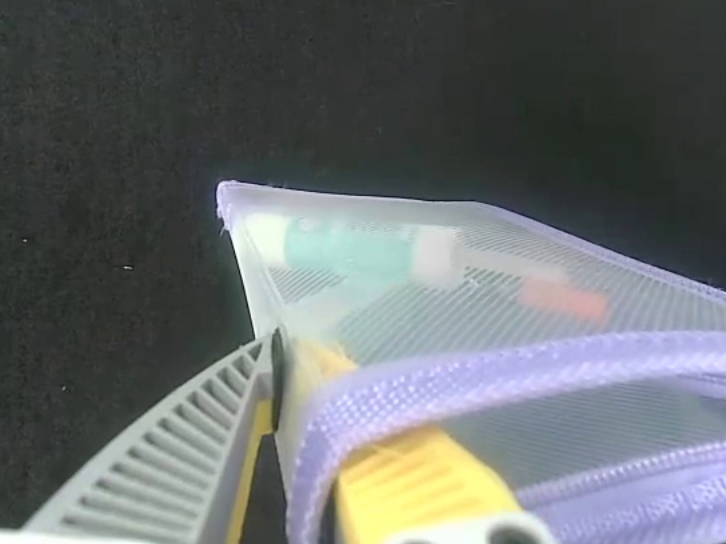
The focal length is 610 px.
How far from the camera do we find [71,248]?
272 millimetres

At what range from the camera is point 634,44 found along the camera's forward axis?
0.326 metres

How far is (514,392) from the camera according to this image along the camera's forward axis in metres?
0.110

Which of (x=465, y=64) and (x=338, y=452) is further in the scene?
(x=465, y=64)

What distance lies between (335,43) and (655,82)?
17.2 centimetres

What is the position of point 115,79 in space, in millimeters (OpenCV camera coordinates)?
(-116, -90, 279)

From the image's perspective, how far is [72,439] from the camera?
0.881ft

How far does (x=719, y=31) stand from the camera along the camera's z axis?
0.335 m

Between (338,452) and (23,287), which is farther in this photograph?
(23,287)

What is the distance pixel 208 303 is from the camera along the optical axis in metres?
0.281

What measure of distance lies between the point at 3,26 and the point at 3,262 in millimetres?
109

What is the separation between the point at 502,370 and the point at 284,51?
0.231m

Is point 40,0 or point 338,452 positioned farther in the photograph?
point 40,0

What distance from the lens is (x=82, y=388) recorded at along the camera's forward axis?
10.64 inches

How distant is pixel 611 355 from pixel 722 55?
0.295 meters

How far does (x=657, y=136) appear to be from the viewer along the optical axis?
1.069 feet

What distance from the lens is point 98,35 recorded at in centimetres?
27.9

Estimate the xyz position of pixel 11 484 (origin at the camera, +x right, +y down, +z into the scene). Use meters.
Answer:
(-0.154, 0.093, 0.263)

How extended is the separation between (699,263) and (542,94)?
0.399 feet

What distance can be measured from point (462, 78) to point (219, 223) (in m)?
0.142

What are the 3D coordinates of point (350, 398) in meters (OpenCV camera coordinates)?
(-0.002, 0.021, 0.102)
